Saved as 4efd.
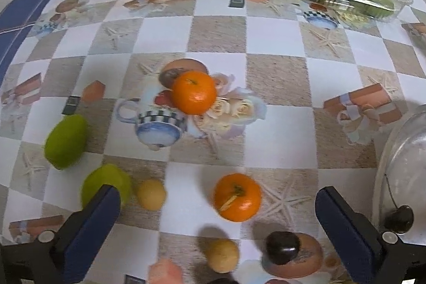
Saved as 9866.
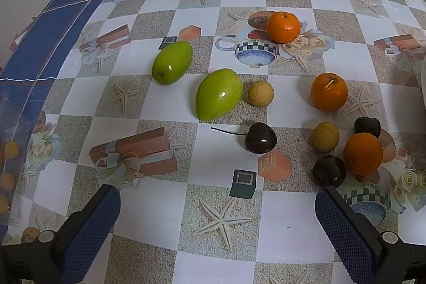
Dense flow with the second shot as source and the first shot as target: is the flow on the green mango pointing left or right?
Left.

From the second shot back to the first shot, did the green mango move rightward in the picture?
No.

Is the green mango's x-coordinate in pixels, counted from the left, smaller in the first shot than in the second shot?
Yes.

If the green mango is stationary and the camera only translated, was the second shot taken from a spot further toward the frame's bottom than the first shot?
Yes.

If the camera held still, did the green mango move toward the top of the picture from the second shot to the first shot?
No.

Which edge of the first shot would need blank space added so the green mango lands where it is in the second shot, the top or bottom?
Bottom.

